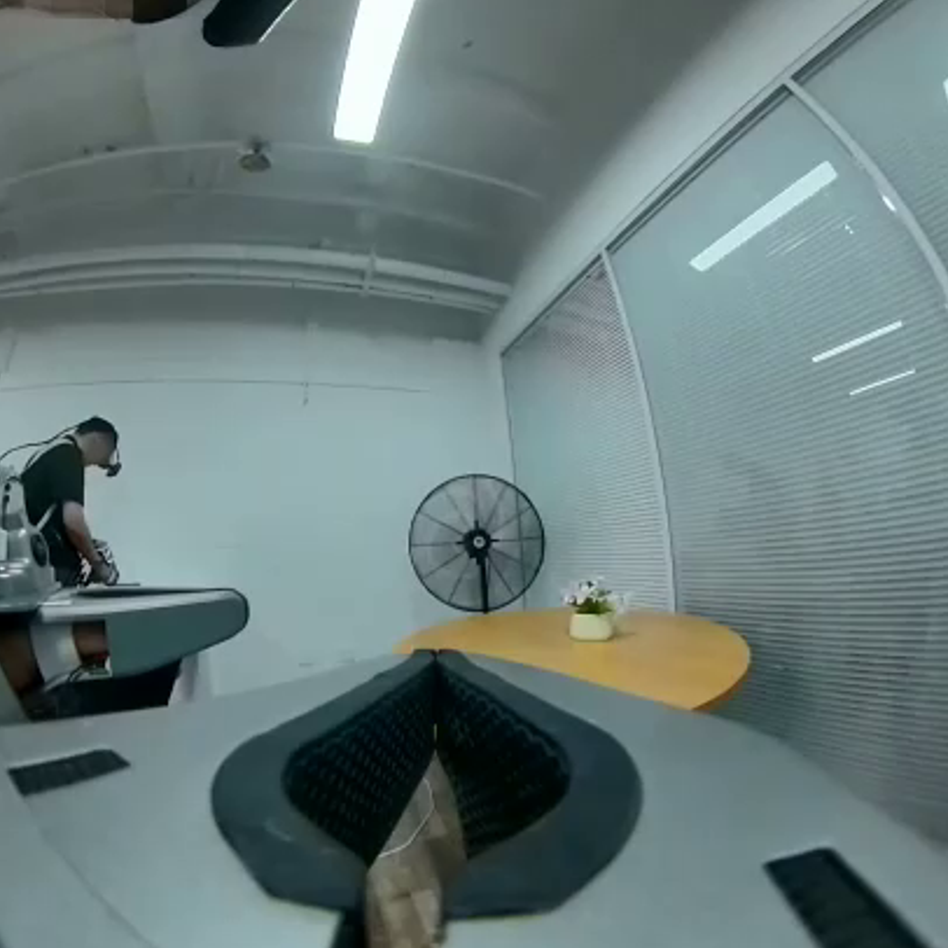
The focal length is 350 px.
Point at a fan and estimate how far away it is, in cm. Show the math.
Position in the image: (472, 535)
Opposite edges: (429, 495), (524, 591)
Size in the image = sqrt((524 - 429)^2 + (591 - 495)^2) = 135 px
Actual size: about 80.4 cm
Depth = focal length * actual size / size in the image = 350 * 80.4 / 135 = 208.4 cm
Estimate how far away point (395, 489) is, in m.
2.324
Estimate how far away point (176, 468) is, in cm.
192.3
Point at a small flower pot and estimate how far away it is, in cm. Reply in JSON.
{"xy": [587, 626], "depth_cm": 94.4}
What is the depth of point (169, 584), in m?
1.776
